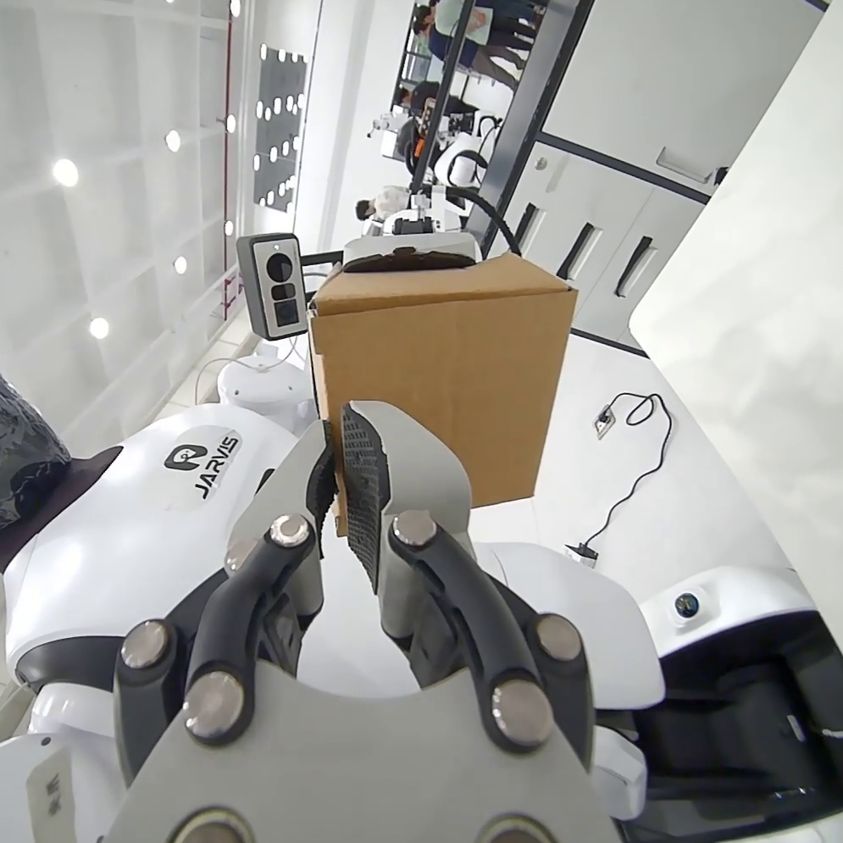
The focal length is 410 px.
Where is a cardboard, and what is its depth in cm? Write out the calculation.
Position in the image: (466, 350)
Opposite edges: (312, 346), (555, 391)
Apparent size = sqrt((555 - 312)**2 + (391 - 346)**2) = 247 px
True size ~ 8.7 cm
Depth = focal length * true size / apparent size = 410 * 8.7 / 247 = 14.4 cm
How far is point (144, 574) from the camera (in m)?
0.29
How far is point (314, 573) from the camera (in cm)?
8.8
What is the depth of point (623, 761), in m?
0.41
